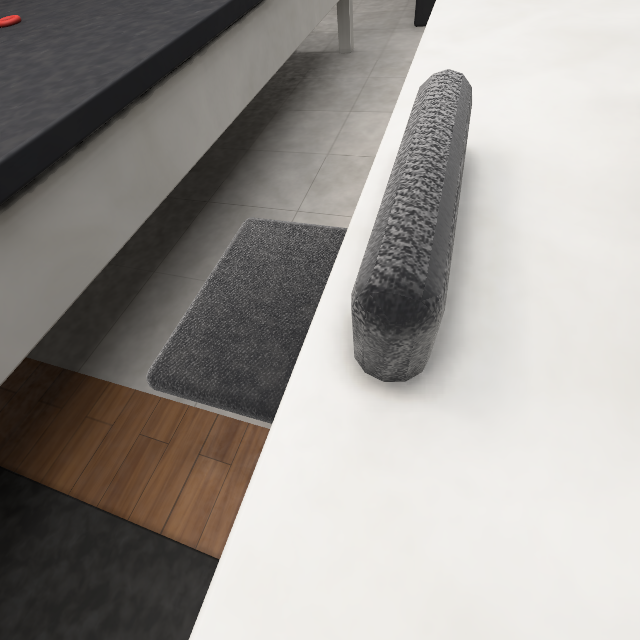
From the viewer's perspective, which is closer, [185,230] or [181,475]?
[181,475]

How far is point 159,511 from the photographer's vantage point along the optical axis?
3.588 feet

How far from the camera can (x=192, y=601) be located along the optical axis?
0.94 metres

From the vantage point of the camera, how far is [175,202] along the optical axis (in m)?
2.12

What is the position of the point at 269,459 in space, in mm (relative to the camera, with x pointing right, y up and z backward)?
(-57, -158, -379)

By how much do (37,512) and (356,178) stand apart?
6.941 ft

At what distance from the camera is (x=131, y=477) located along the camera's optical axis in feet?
3.83

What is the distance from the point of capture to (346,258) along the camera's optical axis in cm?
54.6

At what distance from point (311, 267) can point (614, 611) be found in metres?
0.77

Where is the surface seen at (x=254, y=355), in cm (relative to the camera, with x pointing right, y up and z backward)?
(-14.8, -8.0, -75.4)

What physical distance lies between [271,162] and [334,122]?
62.8cm

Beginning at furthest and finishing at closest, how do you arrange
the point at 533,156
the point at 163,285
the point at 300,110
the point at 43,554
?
the point at 300,110 > the point at 163,285 > the point at 43,554 > the point at 533,156

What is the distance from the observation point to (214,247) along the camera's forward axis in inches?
71.82

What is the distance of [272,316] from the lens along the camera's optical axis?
0.81 m

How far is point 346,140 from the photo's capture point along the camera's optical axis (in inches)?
90.87

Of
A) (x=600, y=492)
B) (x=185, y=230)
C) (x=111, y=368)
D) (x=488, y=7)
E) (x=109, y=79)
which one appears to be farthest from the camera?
(x=185, y=230)

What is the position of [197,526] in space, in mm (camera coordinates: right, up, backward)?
(-386, -651, -1056)

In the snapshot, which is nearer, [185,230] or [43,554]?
[43,554]

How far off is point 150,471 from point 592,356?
129.3 centimetres

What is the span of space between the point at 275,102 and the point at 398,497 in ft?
10.46

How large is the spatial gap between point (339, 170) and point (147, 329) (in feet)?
4.79

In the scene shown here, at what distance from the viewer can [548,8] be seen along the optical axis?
1.09 meters

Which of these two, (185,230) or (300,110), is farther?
(300,110)
